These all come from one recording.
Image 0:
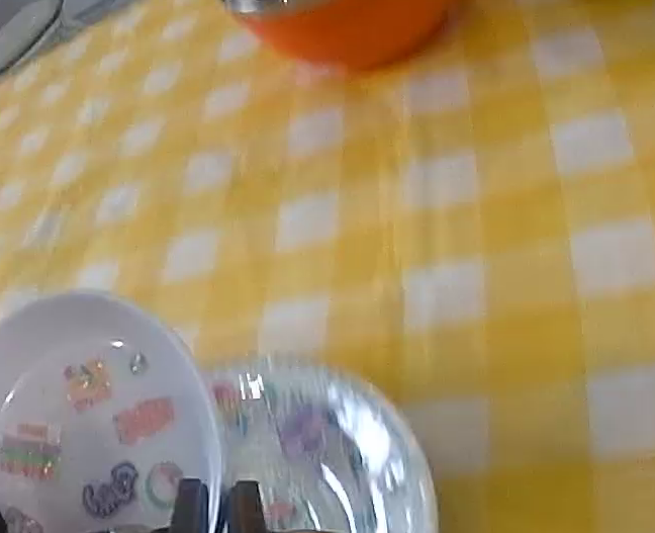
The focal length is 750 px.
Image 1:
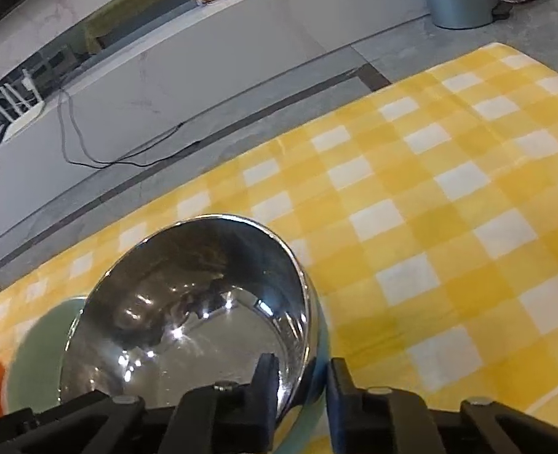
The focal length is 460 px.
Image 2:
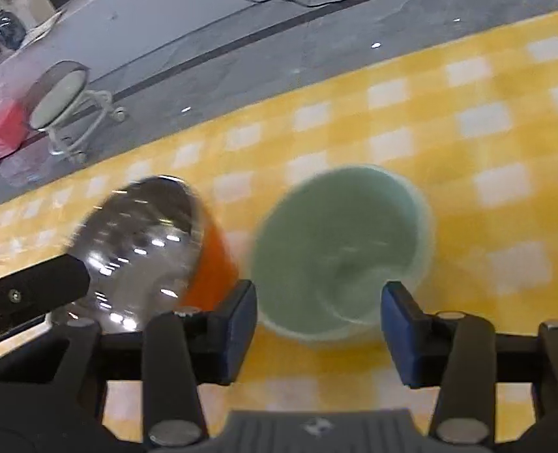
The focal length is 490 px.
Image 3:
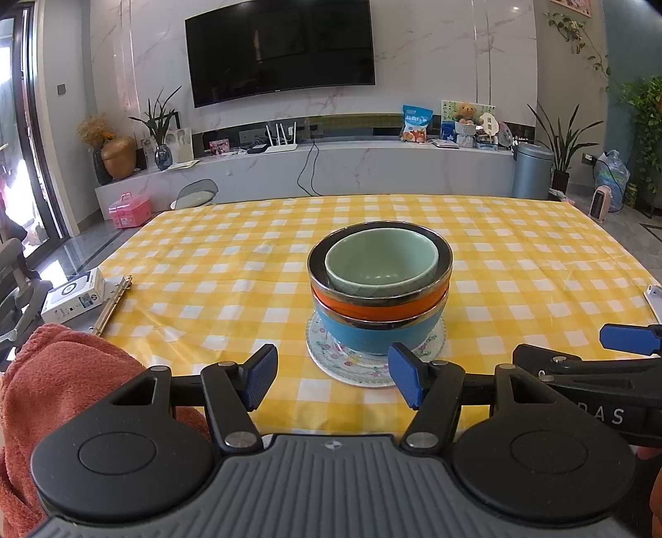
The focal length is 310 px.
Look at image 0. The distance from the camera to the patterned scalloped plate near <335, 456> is 9.3 in.
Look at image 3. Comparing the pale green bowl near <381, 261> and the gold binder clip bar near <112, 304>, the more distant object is the gold binder clip bar.
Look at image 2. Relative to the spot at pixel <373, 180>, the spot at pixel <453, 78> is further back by 3.3 in.
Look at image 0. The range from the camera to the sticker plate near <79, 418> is 6.7 in.
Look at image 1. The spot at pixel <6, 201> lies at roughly 62.6 in from the camera.
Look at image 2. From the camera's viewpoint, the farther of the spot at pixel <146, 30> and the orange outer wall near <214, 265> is the spot at pixel <146, 30>.
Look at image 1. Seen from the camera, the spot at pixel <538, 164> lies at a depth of 10.5 in.
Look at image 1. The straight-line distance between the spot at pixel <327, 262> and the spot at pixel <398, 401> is 7.8 in.
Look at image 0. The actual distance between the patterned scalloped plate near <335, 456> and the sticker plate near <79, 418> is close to 3.6 in.
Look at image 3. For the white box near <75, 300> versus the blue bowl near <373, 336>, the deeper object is the white box.
